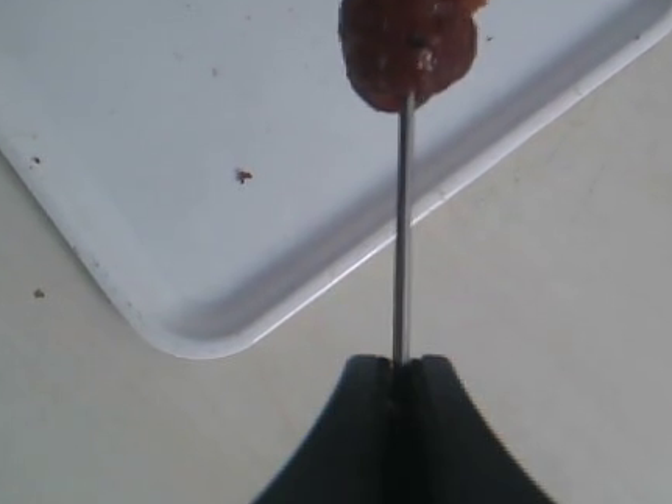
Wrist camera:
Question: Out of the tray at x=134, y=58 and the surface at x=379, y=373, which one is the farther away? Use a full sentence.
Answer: Out of the tray at x=134, y=58 and the surface at x=379, y=373, the one further from the camera is the tray at x=134, y=58.

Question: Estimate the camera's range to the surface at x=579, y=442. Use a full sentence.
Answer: The range from the camera to the surface at x=579, y=442 is 28.6 centimetres.

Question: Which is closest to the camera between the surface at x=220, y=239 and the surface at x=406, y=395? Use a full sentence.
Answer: Of the surface at x=220, y=239 and the surface at x=406, y=395, the lower depth value goes to the surface at x=406, y=395.

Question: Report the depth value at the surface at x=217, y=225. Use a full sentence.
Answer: Relative to the camera, the surface at x=217, y=225 sits at a depth of 28.7 centimetres.

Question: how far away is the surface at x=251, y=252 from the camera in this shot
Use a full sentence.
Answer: The depth of the surface at x=251, y=252 is 28.6 centimetres.

